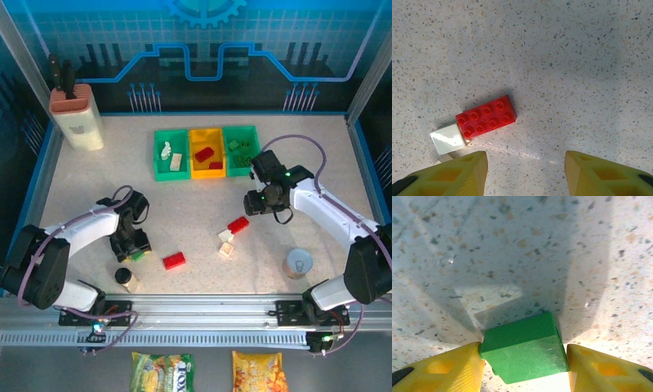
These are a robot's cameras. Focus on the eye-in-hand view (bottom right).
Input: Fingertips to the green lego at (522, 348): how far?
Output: Distance is 1.7 cm.
